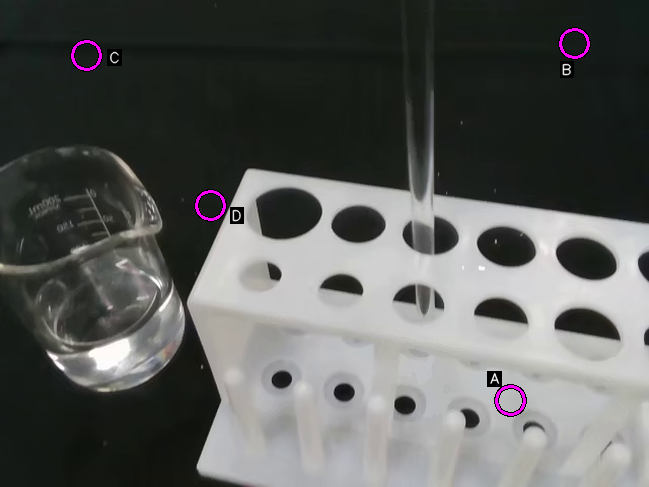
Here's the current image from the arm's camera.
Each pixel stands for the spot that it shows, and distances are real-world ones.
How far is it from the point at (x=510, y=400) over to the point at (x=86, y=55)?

About 390 millimetres

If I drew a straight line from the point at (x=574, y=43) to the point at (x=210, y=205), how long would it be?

About 295 millimetres

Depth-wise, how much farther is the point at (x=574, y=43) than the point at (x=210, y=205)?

About 88 millimetres

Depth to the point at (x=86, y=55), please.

About 473 millimetres

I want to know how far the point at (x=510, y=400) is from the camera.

About 282 millimetres

